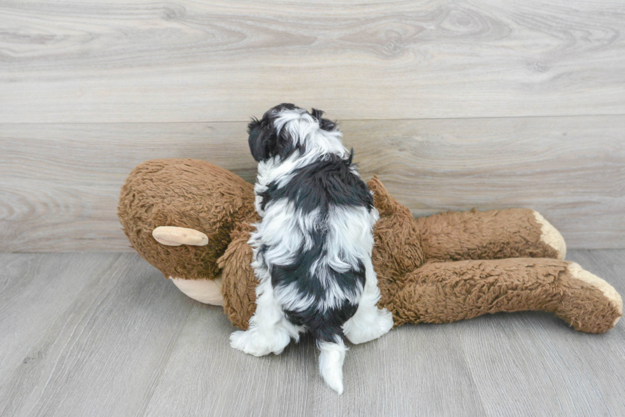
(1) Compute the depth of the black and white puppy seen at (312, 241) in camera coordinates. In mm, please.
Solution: 542 mm
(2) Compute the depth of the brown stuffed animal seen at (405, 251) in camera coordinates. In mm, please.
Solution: 640 mm
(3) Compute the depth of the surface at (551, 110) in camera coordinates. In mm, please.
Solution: 691 mm
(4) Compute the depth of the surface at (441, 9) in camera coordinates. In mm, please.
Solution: 650 mm
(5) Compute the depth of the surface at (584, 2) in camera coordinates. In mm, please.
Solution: 652 mm
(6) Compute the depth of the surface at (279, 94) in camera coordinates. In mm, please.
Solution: 685 mm
